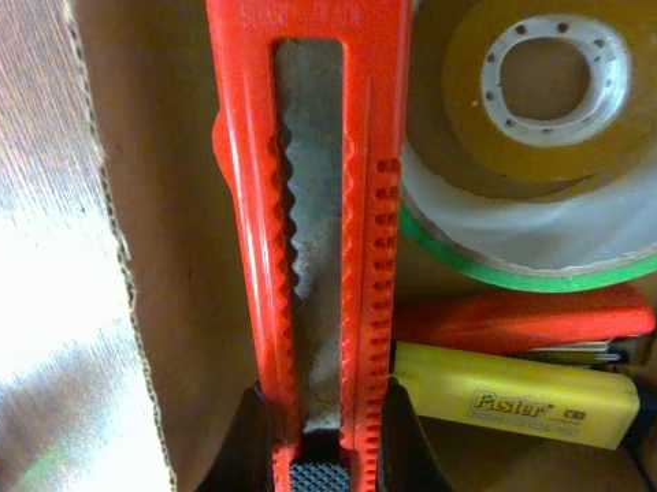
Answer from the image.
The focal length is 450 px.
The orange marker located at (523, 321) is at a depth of 151 millimeters.
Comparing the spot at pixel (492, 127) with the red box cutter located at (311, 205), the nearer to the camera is the red box cutter located at (311, 205).
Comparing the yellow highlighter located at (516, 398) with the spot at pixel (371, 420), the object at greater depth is the yellow highlighter located at (516, 398).
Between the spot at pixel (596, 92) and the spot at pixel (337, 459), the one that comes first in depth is the spot at pixel (337, 459).
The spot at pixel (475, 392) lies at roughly 148 millimeters from the camera.
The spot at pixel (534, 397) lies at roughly 145 millimeters from the camera.
